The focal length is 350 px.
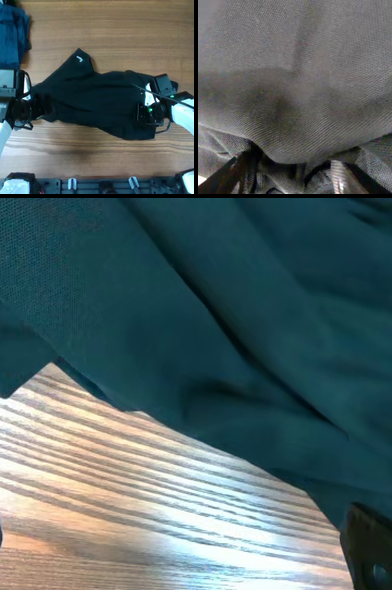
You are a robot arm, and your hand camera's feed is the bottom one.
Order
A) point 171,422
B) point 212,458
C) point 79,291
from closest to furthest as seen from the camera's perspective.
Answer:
point 79,291 < point 171,422 < point 212,458

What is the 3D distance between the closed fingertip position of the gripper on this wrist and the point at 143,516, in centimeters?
17.0

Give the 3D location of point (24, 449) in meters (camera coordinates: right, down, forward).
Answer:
(-0.106, 0.034, 0.212)

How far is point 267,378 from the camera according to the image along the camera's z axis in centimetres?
24.1

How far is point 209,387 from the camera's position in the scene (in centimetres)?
23.1

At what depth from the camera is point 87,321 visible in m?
0.188

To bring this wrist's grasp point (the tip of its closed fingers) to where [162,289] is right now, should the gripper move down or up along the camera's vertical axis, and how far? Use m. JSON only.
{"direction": "up", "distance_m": 0.093}

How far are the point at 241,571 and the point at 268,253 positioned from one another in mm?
248

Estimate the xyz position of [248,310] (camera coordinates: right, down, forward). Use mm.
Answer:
(32, -51, 220)

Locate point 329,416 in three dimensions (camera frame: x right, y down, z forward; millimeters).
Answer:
(94, 16, 256)

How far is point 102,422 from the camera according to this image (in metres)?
0.224

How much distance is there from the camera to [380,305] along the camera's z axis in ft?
0.825

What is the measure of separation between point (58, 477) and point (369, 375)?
22.5 cm

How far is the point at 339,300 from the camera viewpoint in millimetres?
243

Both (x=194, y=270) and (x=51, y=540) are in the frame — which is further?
(x=51, y=540)

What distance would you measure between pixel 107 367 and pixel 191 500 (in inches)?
4.80

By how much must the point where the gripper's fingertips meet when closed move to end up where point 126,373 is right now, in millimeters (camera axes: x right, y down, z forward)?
(-34, -46, 111)

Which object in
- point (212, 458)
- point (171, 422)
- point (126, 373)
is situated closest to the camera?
point (126, 373)

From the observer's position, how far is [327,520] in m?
0.313

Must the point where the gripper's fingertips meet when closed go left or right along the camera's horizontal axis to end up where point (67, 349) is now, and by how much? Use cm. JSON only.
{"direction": "left", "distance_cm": 6.4}

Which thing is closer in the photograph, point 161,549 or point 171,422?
point 171,422

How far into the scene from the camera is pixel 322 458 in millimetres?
265

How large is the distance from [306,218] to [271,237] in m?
0.024

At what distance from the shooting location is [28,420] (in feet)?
0.682

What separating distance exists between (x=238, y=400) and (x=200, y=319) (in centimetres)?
6.1

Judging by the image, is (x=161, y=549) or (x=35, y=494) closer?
(x=35, y=494)

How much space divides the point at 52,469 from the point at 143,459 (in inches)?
2.32
